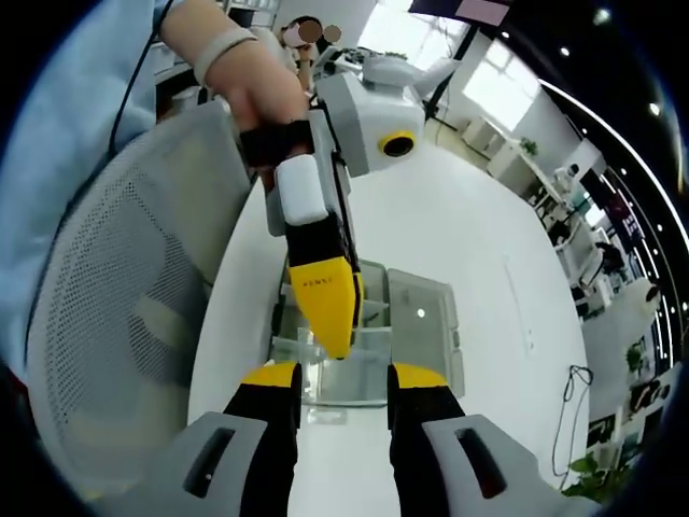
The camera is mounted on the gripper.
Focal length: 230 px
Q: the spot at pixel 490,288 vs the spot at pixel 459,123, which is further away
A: the spot at pixel 459,123
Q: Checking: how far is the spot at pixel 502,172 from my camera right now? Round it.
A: around 2.8 m
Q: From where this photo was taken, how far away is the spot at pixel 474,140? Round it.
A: around 3.4 m
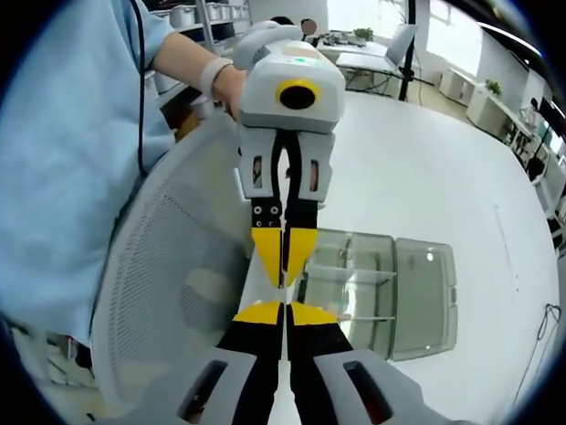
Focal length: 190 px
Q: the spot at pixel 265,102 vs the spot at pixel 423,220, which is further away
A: the spot at pixel 423,220
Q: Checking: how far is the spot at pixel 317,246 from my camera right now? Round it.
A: around 0.3 m
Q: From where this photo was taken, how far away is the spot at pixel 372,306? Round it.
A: around 0.2 m
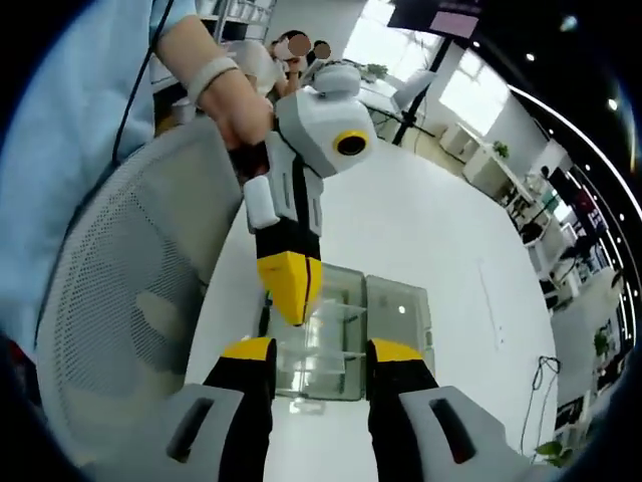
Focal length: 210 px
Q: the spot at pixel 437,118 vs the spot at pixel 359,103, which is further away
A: the spot at pixel 437,118
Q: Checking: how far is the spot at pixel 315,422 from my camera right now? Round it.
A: around 0.2 m
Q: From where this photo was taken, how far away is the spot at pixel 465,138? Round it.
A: around 3.2 m
